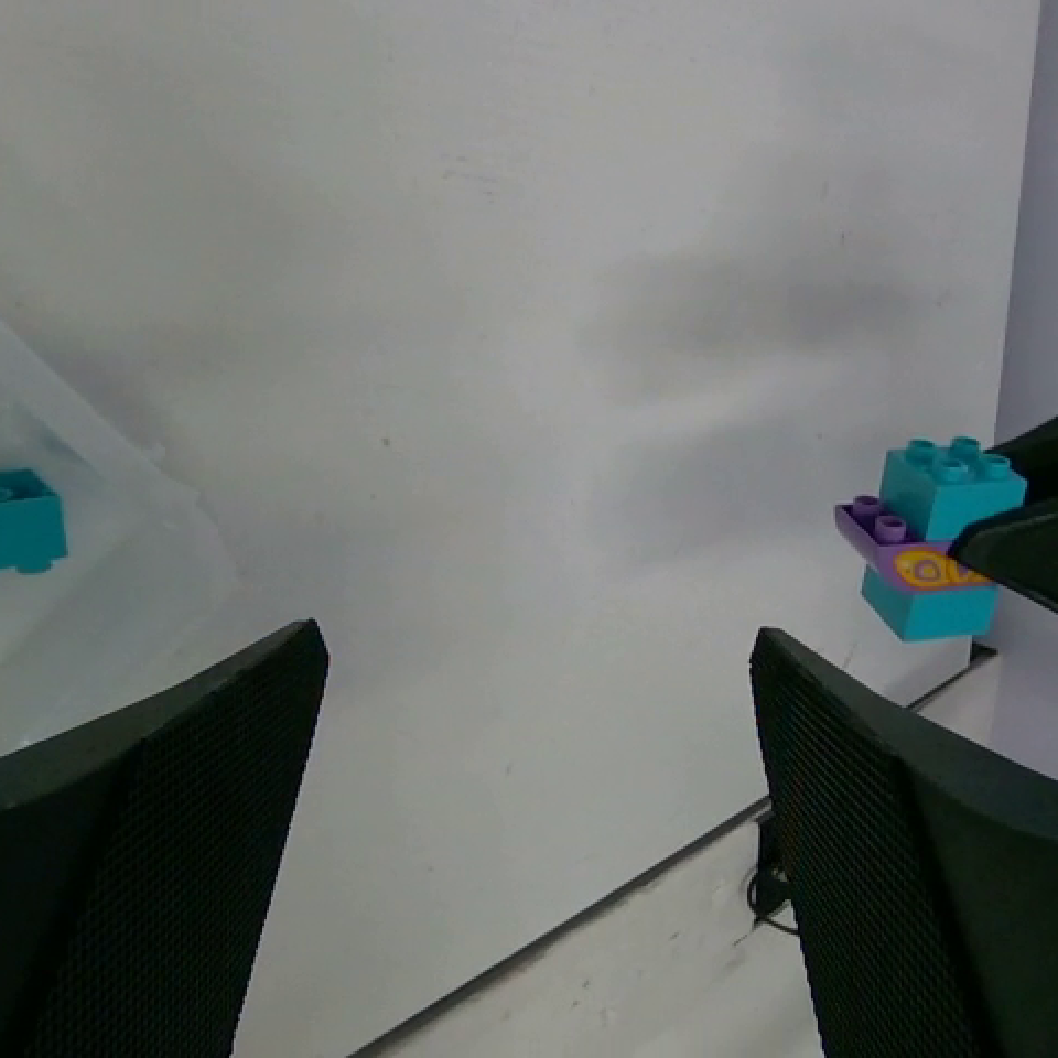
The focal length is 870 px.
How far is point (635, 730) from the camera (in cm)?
48.9
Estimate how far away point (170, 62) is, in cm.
27.1
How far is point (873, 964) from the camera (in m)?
0.090
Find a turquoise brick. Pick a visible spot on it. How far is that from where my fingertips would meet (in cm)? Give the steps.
Where the fingertips would meet: pixel (533, 637), depth ~ 14.9 cm
Turquoise brick: pixel (935, 486), depth ~ 26.2 cm
Ahead = object depth - fingertip depth = 26.2 - 14.9 = 11.3 cm
Right of the fingertips ~ 11.8 cm
Down from the fingertips ~ -3.2 cm
Straight-line distance = sqrt(ahead**2 + right**2 + down**2) = sqrt(11.3**2 + 11.8**2 + (-3.2)**2) = 16.6 cm
